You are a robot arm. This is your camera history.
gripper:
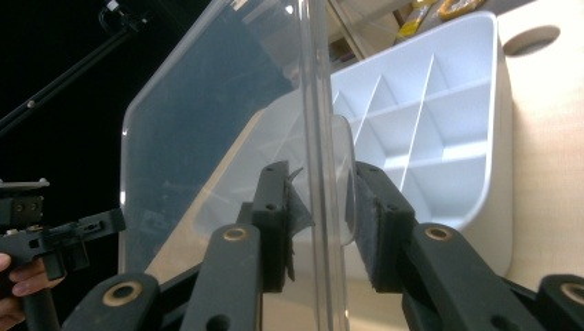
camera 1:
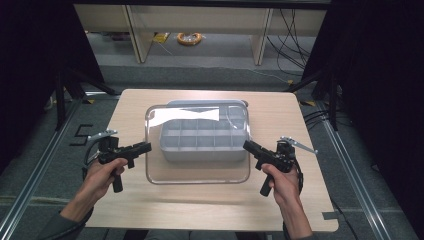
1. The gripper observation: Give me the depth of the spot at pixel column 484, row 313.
Roughly 4.9 cm.
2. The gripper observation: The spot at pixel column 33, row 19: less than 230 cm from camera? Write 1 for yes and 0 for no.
1
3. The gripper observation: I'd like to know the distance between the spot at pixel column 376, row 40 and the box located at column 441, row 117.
Somewhere around 172.3 cm.
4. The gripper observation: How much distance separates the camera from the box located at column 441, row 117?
Roughly 27.3 cm from the viewpoint.
